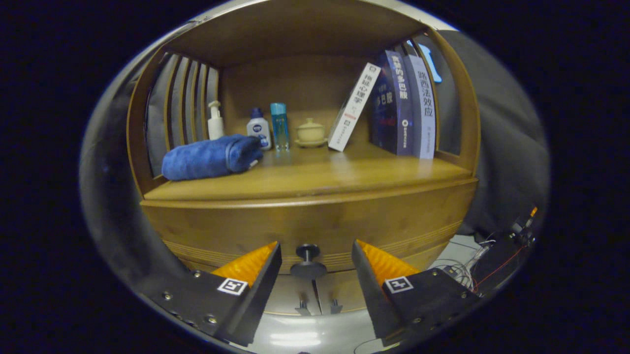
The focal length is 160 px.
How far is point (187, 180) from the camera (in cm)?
20.4
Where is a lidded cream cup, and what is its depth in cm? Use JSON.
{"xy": [311, 132], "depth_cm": 36.2}
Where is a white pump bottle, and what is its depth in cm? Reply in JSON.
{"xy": [215, 120], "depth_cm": 32.5}
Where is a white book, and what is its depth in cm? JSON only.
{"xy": [353, 108], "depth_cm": 28.5}
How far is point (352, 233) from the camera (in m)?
0.162
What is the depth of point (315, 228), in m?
0.155
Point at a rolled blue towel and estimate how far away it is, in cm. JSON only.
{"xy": [211, 157], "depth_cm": 19.3}
